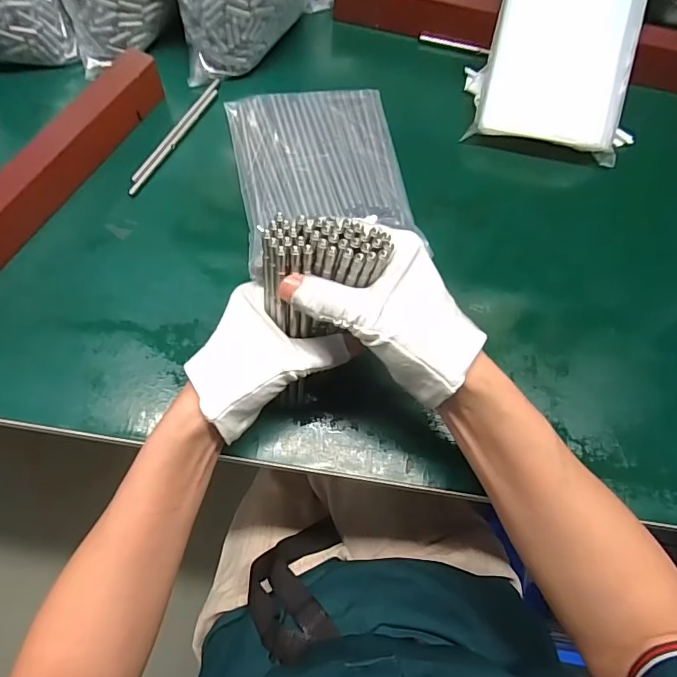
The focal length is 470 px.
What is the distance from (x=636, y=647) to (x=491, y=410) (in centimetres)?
15.0

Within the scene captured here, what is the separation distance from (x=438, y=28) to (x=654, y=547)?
48.7 centimetres

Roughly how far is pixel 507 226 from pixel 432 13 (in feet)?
0.762

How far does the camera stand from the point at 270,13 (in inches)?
16.93

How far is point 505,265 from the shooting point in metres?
0.399

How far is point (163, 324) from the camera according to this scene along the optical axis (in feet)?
1.171

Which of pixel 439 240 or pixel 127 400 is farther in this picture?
pixel 439 240

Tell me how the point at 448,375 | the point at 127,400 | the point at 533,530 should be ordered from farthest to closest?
1. the point at 127,400
2. the point at 533,530
3. the point at 448,375

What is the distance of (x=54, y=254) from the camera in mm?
377

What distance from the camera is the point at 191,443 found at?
26.9 centimetres

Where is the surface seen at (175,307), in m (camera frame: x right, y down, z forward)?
(-0.128, -0.022, 0.365)

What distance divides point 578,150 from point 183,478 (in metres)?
0.432

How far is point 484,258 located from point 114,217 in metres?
0.309

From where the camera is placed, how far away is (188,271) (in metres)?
0.378

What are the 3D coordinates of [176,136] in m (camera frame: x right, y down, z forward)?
(-0.145, -0.178, 0.432)

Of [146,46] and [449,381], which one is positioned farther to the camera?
[146,46]

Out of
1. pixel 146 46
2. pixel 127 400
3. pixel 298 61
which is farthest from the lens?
pixel 298 61

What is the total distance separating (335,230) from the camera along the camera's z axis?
243 mm

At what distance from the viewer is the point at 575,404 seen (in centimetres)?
35.1

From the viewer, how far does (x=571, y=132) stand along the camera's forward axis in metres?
0.434

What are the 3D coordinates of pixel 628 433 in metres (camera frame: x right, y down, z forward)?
(0.212, 0.072, 0.345)

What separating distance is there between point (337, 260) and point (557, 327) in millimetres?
217

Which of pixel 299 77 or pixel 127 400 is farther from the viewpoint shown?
pixel 299 77
